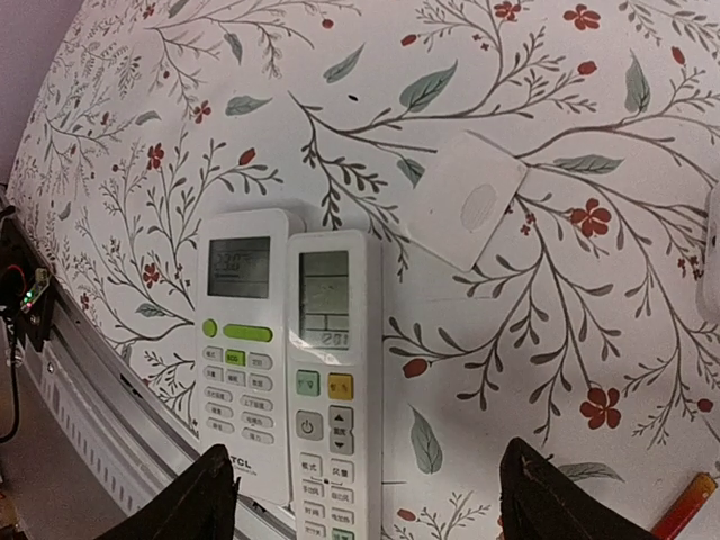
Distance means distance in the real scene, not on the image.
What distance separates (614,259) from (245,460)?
18.1 cm

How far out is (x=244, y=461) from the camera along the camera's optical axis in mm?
160

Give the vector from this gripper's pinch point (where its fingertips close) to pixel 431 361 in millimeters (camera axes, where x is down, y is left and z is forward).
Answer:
(-15, -26, 55)

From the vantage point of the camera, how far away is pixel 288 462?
6.01 inches

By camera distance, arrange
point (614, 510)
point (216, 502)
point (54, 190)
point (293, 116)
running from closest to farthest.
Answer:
point (216, 502)
point (614, 510)
point (293, 116)
point (54, 190)

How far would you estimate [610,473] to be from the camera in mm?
117

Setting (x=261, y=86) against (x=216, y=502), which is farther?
(x=261, y=86)

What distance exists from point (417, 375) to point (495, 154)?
0.303 feet

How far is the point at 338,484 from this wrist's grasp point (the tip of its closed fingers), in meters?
0.063

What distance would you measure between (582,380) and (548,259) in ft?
0.160

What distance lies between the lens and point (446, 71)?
0.500 ft

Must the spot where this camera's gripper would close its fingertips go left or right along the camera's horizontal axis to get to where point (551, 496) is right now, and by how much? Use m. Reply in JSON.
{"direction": "right", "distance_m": 0.038}

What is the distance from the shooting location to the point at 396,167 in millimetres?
158

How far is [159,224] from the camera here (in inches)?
8.33

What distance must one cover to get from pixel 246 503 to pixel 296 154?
18.6cm

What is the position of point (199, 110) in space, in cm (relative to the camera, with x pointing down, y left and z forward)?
(-9.6, 9.8, 20.6)

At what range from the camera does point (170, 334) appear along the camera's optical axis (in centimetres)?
20.2

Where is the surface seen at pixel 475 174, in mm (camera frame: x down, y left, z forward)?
(-36, -44, 140)

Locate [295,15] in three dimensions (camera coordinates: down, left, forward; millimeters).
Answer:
(-145, 38, 186)

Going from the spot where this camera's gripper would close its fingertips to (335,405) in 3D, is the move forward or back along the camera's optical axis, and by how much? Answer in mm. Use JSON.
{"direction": "forward", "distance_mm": 49}

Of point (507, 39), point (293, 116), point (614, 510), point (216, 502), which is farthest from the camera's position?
point (293, 116)

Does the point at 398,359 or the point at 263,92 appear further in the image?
the point at 263,92

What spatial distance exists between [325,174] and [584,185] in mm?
111

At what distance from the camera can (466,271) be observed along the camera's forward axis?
0.476 feet

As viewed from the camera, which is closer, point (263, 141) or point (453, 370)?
point (453, 370)

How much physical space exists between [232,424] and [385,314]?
8.9 cm

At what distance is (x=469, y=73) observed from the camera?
0.148 m
